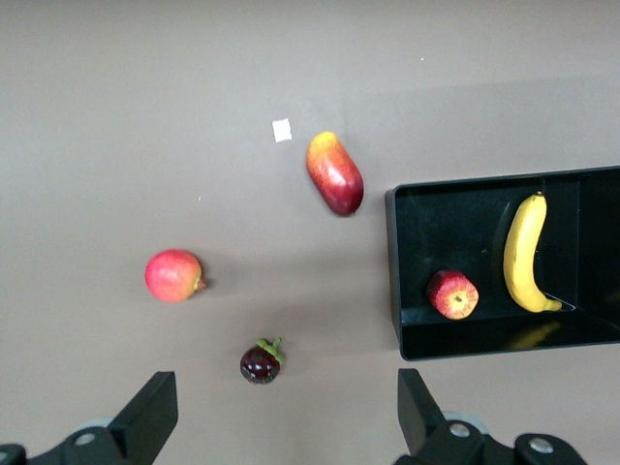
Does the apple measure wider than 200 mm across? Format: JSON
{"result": false}
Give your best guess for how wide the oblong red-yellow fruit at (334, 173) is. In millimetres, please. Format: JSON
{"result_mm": 63}
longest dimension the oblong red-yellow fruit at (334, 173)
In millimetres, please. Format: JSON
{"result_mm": 117}
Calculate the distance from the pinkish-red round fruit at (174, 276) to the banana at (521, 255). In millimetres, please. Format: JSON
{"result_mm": 506}
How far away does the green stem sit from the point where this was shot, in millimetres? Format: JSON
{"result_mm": 587}
